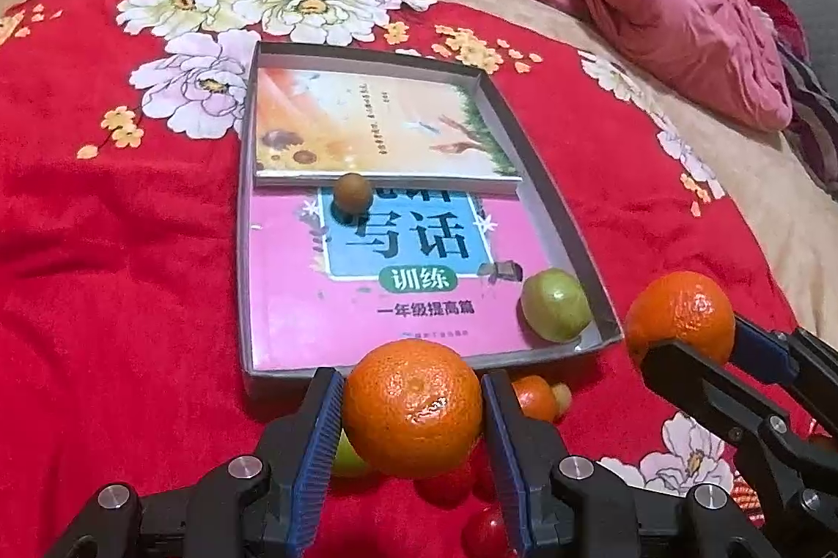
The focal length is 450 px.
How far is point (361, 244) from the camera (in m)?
0.285
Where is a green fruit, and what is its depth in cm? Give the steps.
Position in the image: (557, 310)
Opposite edges: (538, 273), (572, 340)
Span in the image = √((572 − 538)² + (340 − 273)²) = 75 px
Real span ≈ 4.6 cm
Depth = focal length × real span ÷ span in the image = 450 × 4.6 ÷ 75 = 27.6 cm
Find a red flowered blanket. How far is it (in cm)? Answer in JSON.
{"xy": [40, 333], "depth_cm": 18.4}
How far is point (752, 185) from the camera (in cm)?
55.8
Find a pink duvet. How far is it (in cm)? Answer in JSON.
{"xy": [683, 45], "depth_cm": 59.8}
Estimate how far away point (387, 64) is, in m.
0.395
